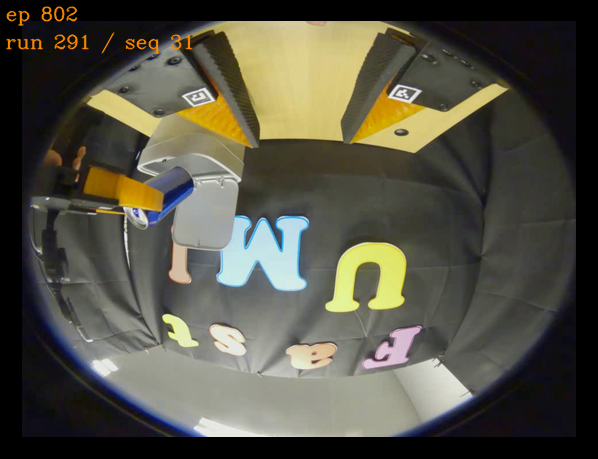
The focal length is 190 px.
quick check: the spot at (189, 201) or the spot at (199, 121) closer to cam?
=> The spot at (199, 121).
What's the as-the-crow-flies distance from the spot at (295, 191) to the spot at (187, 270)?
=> 688 millimetres.
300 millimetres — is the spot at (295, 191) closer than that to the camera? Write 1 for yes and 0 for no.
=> 0
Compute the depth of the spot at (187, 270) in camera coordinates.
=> 789 millimetres.
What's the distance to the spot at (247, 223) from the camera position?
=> 729 millimetres.
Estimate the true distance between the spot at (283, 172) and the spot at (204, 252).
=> 540 millimetres.
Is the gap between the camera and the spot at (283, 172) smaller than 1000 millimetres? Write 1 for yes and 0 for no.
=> 1
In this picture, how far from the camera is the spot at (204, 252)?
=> 774 millimetres.
